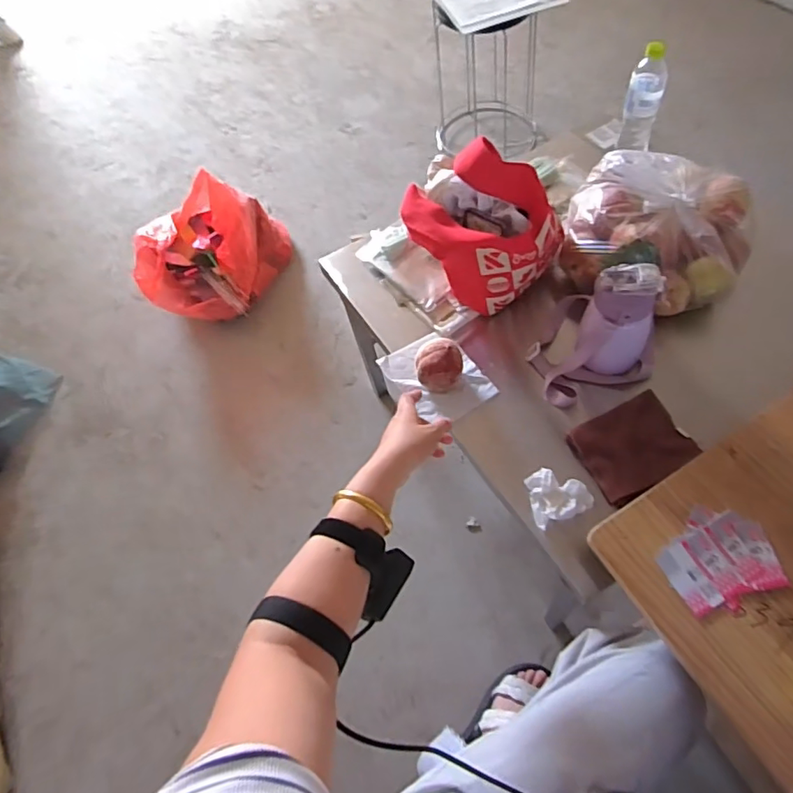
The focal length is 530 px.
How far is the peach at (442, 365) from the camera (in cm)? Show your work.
Edges: (439, 338), (439, 393)
True size ≈ 9.0 cm
Size in the image = 393 - 338 = 55 px
Distance from the camera = focal length × true size / size in the image = 530 × 9.0 / 55 = 86.7 cm
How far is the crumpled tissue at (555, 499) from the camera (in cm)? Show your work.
Edges: (533, 520), (591, 493)
True size ≈ 9.2 cm
Size in the image = √((591 - 533)² + (520 - 493)²) = 64 px
Distance from the camera = focal length × true size / size in the image = 530 × 9.2 / 64 = 76.2 cm
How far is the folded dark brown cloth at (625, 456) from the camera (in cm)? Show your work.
Edges: (588, 473), (671, 416)
True size ≈ 15.0 cm
Size in the image = √((671 - 588)² + (473 - 416)²) = 101 px
Distance from the camera = focal length × true size / size in the image = 530 × 15.0 / 101 = 78.7 cm
